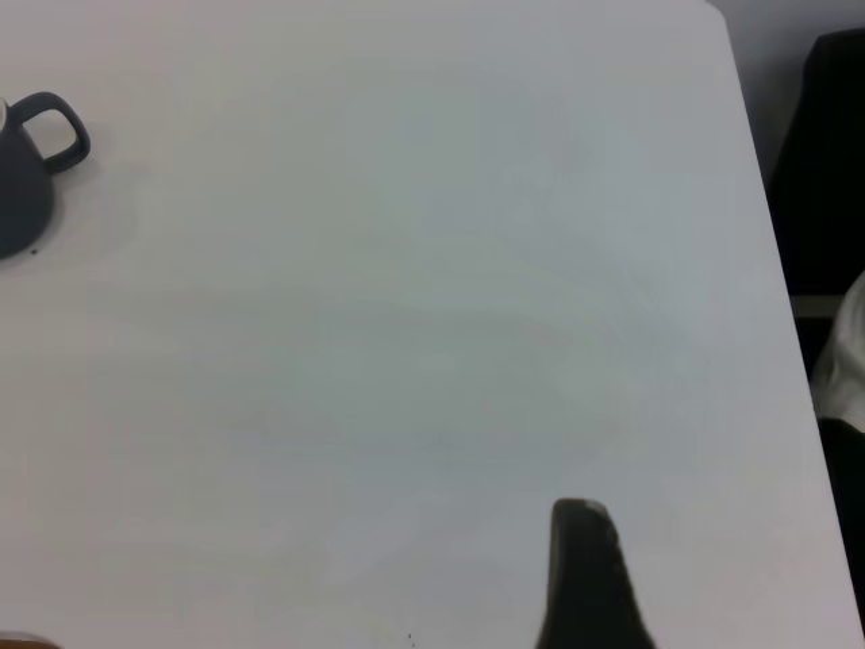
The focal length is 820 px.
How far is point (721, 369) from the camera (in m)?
0.53
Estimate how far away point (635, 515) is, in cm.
47.7
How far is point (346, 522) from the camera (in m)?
0.47
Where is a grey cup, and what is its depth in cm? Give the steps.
Position in the image: (22, 169)
Endpoints: (45, 92), (45, 230)
Span in pixels = 230 − 92 = 138 px
Physical span ≈ 8.8 cm
Distance = focal length × physical span ÷ span in pixels = 820 × 8.8 ÷ 138 = 52.3 cm
